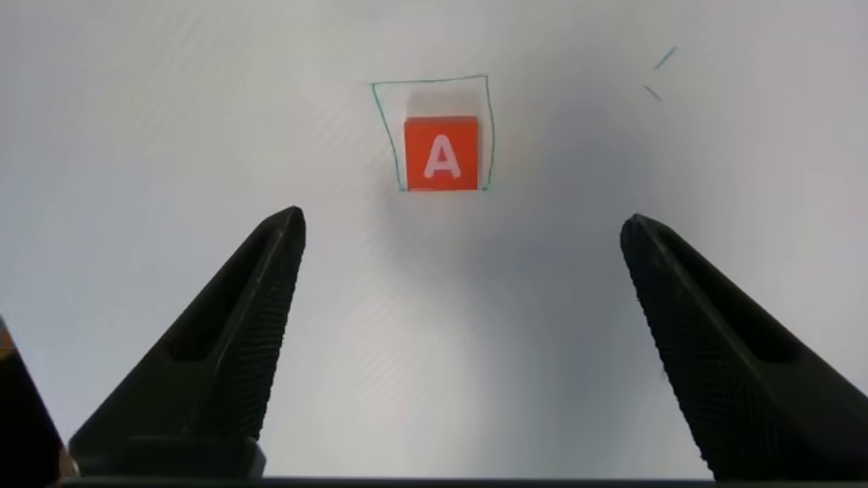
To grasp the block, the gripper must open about 30 mm.
